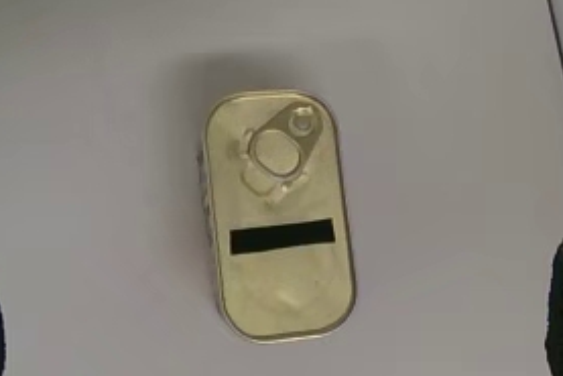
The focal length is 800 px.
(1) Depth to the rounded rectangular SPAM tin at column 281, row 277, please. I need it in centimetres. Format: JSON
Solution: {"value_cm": 32.3}
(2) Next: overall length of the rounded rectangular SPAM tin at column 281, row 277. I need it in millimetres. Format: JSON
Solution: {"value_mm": 102}
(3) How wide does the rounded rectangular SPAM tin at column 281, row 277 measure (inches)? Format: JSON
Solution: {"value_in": 2.2}
